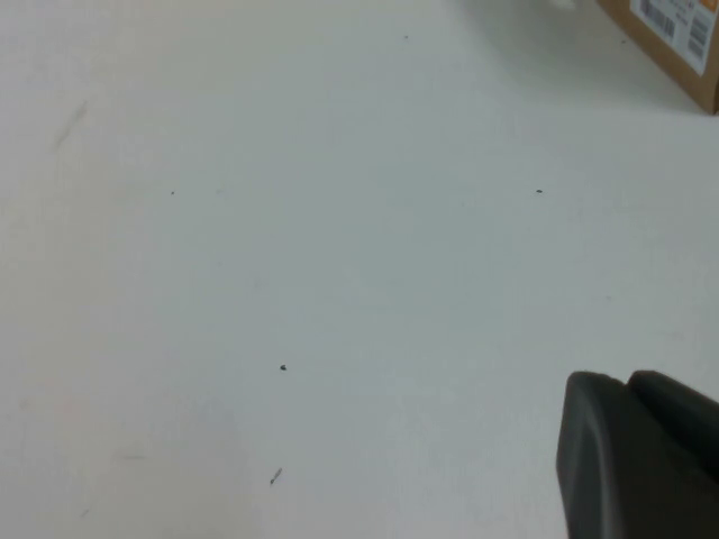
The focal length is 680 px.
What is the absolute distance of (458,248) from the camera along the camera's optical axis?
1.099 feet

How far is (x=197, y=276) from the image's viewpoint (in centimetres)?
34.4

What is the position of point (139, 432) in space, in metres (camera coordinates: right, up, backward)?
(-0.088, -0.064, -0.280)

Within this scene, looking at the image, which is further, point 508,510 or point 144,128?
point 144,128

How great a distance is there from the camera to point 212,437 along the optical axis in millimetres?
274

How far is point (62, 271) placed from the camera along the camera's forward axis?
360mm

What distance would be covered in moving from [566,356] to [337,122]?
22.5 centimetres

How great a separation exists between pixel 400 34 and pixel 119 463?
0.374m

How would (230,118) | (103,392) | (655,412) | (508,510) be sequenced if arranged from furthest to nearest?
1. (230,118)
2. (103,392)
3. (508,510)
4. (655,412)

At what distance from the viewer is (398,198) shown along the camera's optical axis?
0.370m

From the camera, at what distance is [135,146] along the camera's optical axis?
17.43 inches

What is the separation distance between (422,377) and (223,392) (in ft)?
0.279

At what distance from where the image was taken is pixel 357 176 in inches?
15.31

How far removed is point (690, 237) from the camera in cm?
32.0

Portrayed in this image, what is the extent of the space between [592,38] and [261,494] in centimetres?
38.4

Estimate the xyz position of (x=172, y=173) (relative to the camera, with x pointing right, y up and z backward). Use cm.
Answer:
(-11.1, 6.4, -41.5)

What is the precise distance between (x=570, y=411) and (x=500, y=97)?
1.164 ft

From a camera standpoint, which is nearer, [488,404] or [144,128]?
[488,404]

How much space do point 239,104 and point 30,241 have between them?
0.164m

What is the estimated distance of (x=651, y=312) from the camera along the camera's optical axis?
0.291 metres

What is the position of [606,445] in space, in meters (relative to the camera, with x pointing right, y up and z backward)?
(0.033, -0.022, -0.090)

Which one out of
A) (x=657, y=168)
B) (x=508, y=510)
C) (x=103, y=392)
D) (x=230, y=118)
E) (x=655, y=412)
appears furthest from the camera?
(x=230, y=118)

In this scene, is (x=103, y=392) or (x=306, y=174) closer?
(x=103, y=392)
